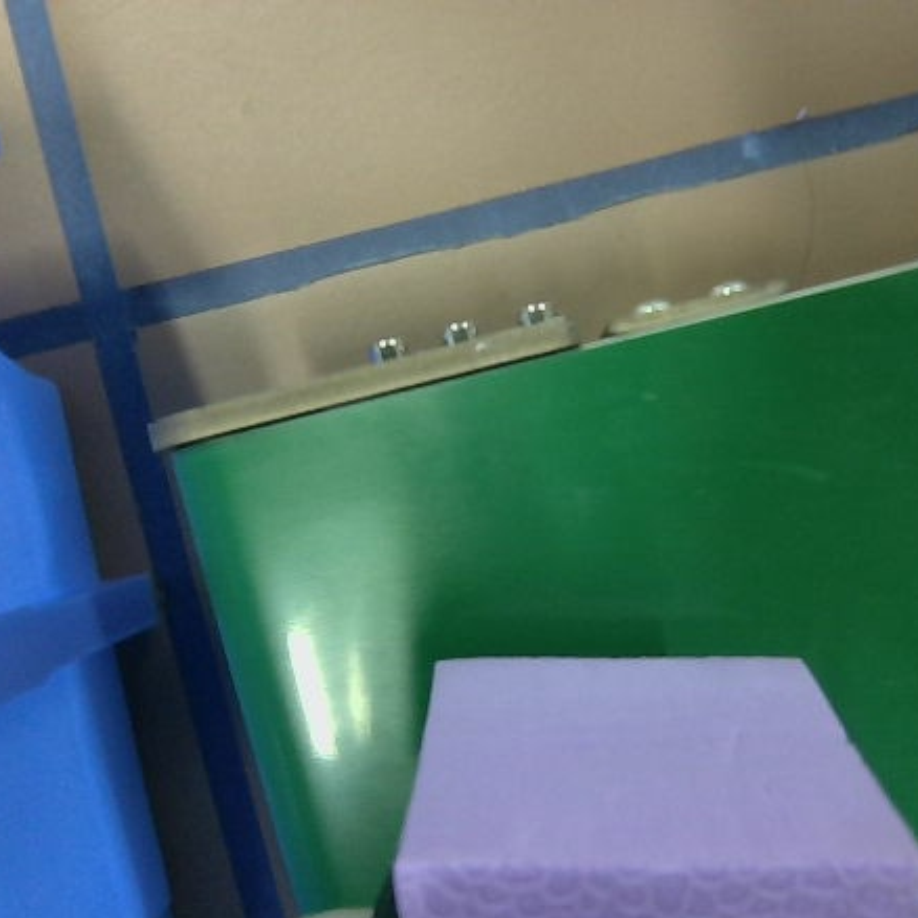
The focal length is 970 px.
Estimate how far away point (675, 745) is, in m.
0.137
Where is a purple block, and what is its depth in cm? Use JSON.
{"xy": [650, 833], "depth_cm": 11.8}
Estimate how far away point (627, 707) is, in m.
0.147
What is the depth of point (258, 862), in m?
0.253
